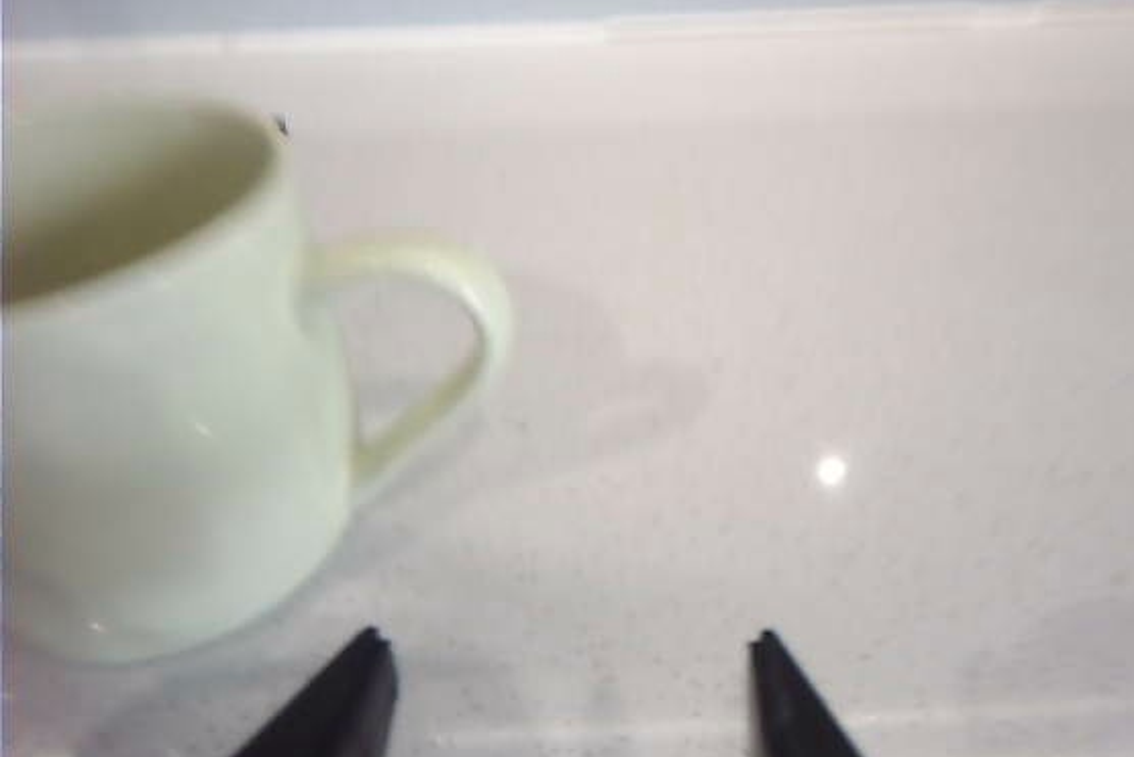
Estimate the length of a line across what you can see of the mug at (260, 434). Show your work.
Actual span ≈ 10.1 cm
Opposite edges: (255, 112), (264, 612)
Span in the image = sqrt((264 - 255)^2 + (612 - 112)^2) = 500 px
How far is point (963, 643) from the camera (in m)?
0.188
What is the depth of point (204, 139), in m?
0.197
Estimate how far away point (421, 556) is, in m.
0.208
